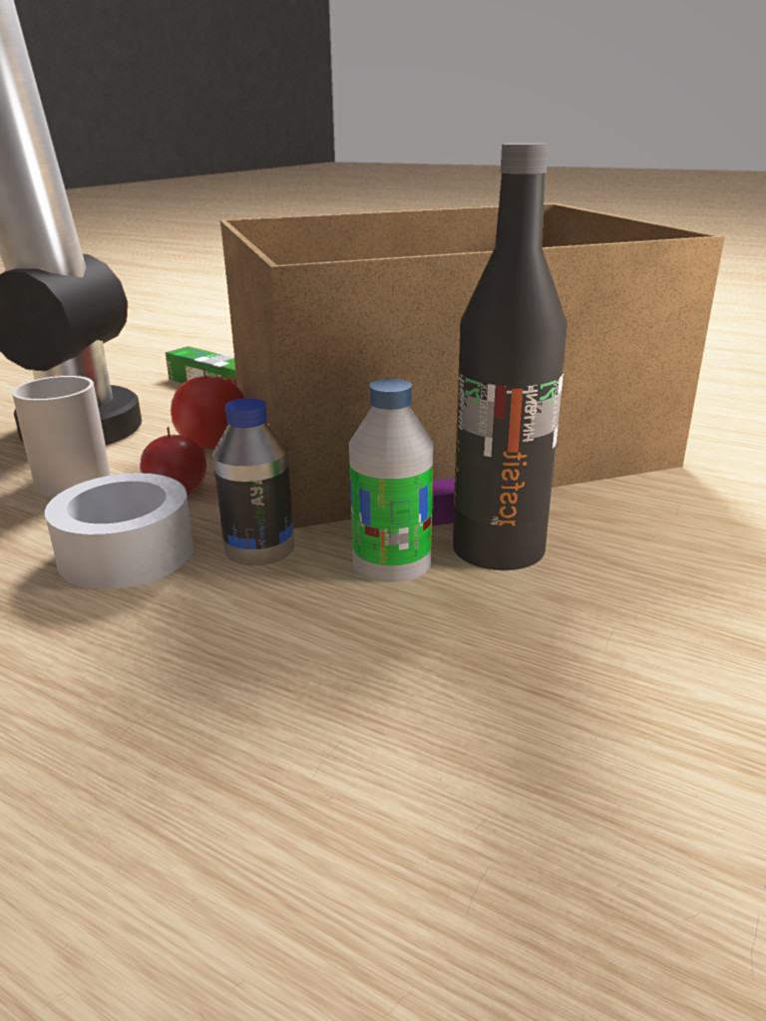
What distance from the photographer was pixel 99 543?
1.871ft

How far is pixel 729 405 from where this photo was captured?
3.068ft

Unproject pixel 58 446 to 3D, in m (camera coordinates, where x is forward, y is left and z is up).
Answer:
(0.707, 0.297, 0.059)

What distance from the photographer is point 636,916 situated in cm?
34.5

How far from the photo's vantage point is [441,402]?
0.661 m

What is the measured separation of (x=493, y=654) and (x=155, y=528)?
0.879ft

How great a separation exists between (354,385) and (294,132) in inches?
203.55

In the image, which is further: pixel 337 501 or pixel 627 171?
pixel 627 171

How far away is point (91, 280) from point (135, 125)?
12.568 feet

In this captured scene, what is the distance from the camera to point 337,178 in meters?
4.173

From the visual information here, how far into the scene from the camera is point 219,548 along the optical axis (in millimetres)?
641

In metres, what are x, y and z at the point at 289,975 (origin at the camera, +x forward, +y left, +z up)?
(0.323, 0.039, -0.195)

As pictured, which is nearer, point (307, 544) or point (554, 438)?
point (554, 438)

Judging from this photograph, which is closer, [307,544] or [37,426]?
[307,544]

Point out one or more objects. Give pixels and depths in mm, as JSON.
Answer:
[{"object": "bottle", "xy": [510, 382], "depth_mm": 536}]

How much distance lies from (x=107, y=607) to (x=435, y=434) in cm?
30.3

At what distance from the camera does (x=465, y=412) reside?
567mm

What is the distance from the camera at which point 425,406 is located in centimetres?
65.8
